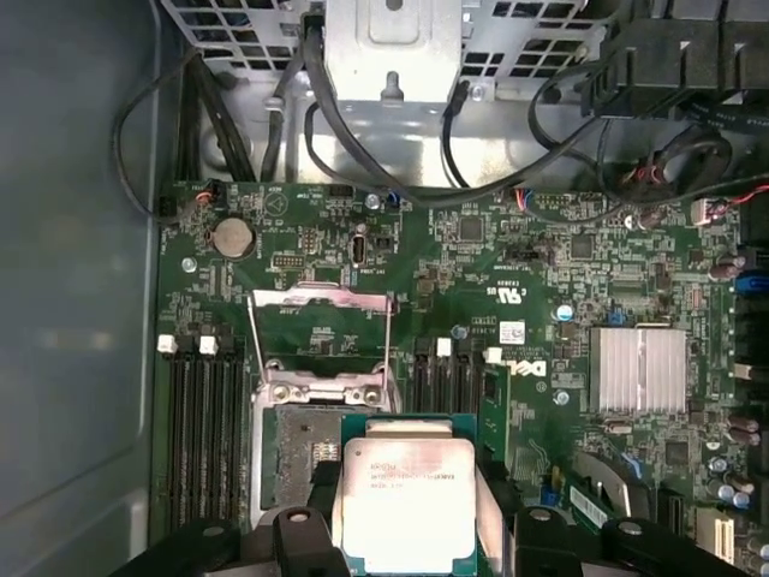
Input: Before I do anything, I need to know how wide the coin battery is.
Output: 2.1 centimetres
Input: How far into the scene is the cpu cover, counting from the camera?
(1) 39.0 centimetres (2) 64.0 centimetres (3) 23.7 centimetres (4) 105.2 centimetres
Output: 3
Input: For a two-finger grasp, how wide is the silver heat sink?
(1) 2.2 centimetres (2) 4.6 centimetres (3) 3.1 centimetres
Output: 2
